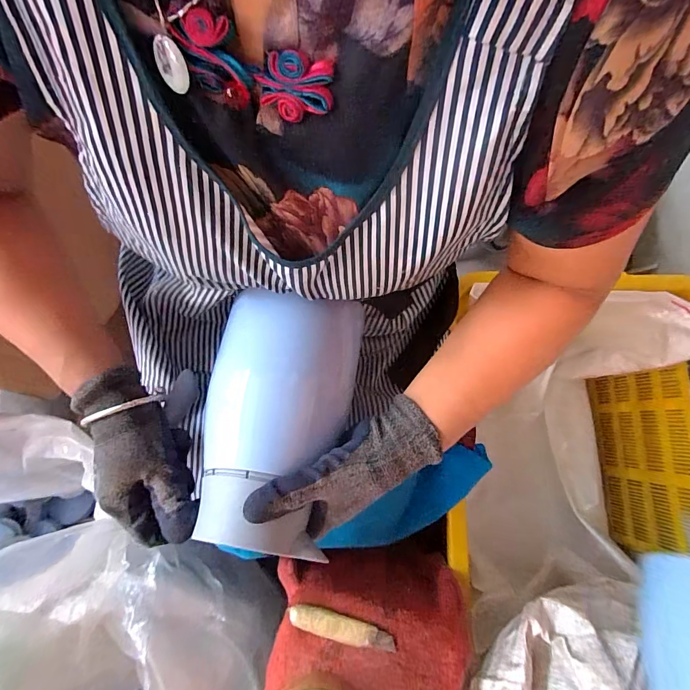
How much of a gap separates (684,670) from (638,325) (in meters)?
0.494

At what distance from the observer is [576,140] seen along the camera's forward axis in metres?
0.161

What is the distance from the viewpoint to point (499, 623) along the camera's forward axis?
0.624 metres

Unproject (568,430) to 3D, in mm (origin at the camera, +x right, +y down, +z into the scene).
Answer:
(471, 179, 781)

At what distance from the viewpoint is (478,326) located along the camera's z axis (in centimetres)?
31.5

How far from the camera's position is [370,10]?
149 mm

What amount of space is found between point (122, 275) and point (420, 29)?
1.170 ft

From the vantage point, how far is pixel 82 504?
757 millimetres

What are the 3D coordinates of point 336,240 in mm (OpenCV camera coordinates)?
(-6, -70, 247)

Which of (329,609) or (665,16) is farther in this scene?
(329,609)

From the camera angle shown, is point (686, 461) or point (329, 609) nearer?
point (329, 609)

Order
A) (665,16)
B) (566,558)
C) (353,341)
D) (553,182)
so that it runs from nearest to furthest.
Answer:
1. (665,16)
2. (553,182)
3. (353,341)
4. (566,558)

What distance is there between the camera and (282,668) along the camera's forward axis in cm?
38.8

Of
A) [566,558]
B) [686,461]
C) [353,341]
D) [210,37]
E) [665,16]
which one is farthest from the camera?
[566,558]

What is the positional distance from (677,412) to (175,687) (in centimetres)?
83.4

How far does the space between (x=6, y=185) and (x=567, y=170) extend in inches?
15.70

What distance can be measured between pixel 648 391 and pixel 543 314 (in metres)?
0.579

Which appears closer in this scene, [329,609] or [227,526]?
[227,526]

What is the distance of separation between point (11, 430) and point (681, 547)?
107.1 cm

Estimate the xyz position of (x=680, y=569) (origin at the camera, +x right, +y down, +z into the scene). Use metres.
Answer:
(0.350, 0.235, 0.387)

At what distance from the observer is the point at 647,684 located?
36.9 centimetres

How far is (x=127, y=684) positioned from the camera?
45.2cm

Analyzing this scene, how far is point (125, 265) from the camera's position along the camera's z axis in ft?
1.274
